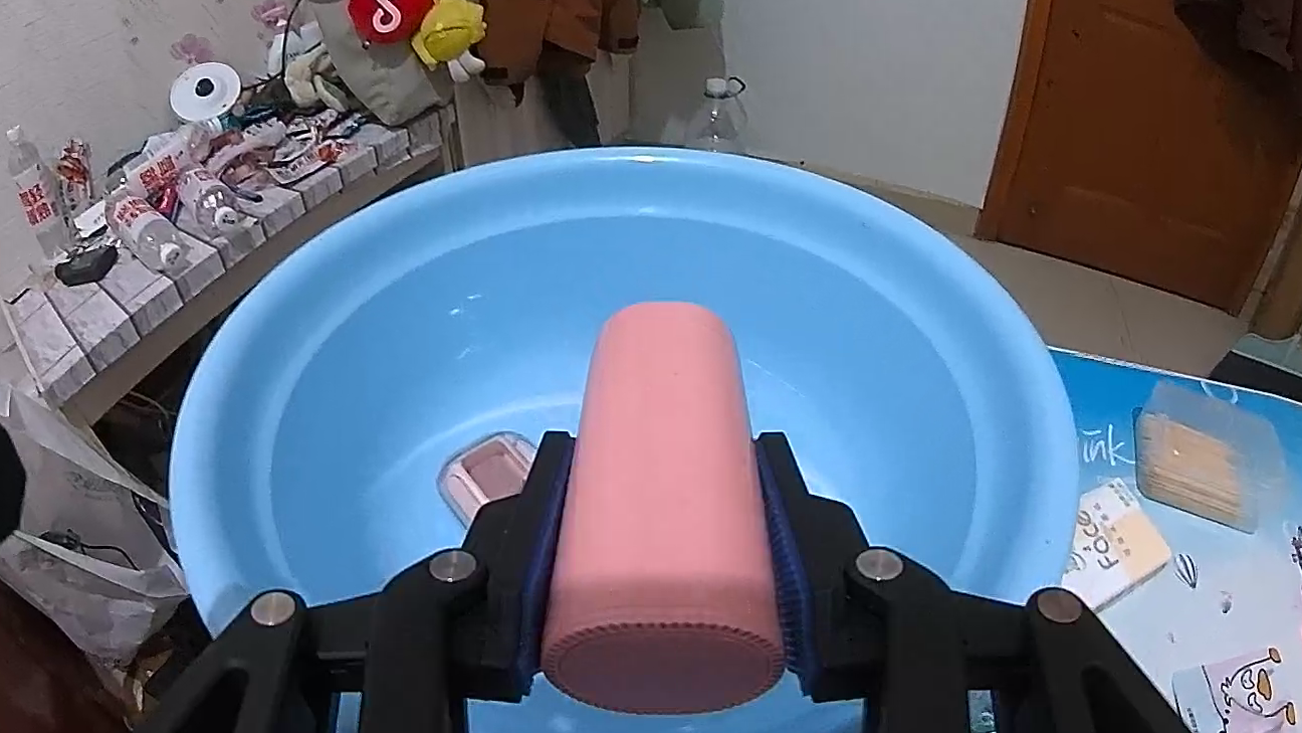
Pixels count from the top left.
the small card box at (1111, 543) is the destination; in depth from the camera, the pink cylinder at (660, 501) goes farther
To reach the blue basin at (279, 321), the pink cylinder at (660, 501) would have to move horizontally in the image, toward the left.
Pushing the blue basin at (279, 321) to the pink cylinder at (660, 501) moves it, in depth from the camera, closer
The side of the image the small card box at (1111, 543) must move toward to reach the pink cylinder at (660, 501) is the left.
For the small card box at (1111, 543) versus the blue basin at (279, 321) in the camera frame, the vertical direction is down.
